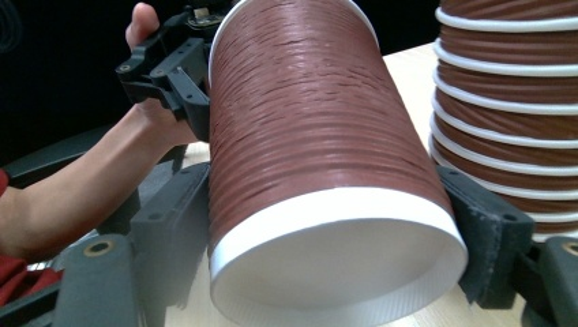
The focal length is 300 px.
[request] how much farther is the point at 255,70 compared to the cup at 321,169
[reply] 0.9 inches
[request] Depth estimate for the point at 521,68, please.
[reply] 4.2 inches
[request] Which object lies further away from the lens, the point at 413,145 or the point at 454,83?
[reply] the point at 454,83
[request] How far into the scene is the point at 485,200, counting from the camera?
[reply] 2.8 inches
